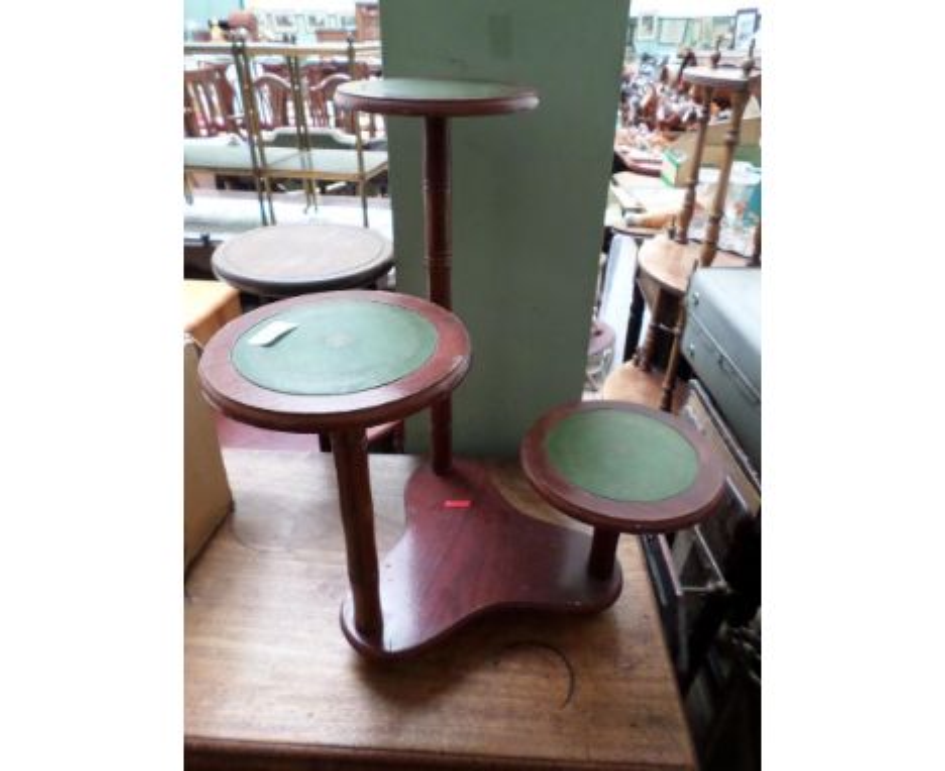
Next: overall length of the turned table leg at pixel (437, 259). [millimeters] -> roughly 513 mm
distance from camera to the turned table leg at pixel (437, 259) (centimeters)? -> roughly 111.8 cm
